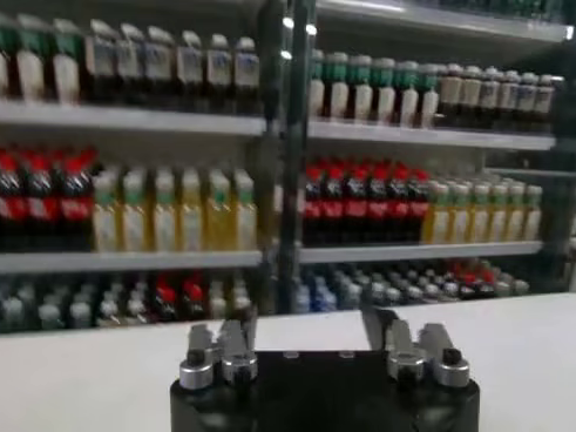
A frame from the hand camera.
Input: I want to know how far the point at (123, 198) is from the camera.
Output: Around 101.4 cm
Input: What distance separates the point at (515, 169) from the point at (483, 48)?
Output: Around 45.6 cm
Input: Between the point at (339, 208) and the point at (483, 48), which is further from where the shot was taken?
Output: The point at (483, 48)
Input: camera to the point at (493, 25) distance pls
Output: Around 114.9 cm
Input: What's the camera's distance to the point at (515, 169)?
Output: Around 145.4 cm
